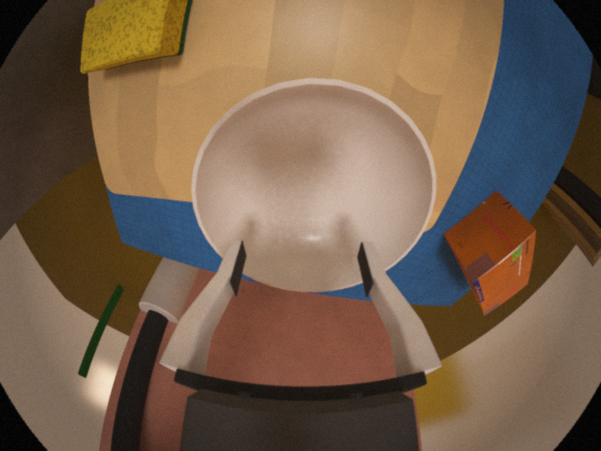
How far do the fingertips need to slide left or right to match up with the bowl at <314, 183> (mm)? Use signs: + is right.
9

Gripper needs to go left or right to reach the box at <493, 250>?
right

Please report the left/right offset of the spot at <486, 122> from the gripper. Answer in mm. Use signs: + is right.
168

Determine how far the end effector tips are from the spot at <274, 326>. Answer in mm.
328

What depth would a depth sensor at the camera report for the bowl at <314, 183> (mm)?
164

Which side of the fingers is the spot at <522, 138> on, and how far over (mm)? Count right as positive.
237

